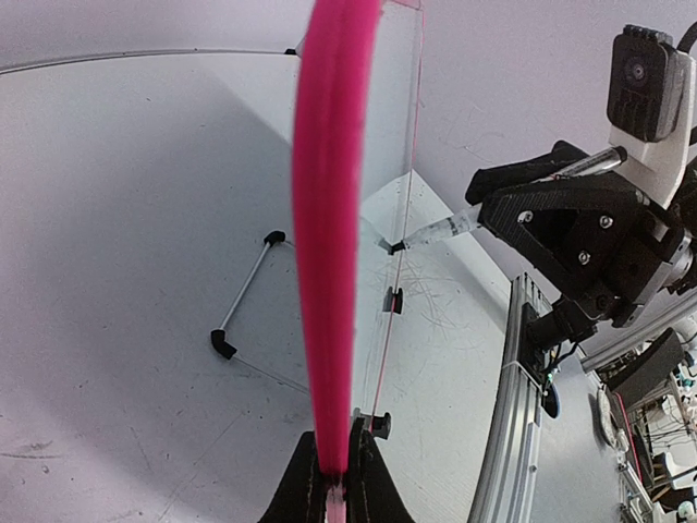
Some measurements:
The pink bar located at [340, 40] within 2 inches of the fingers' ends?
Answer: No
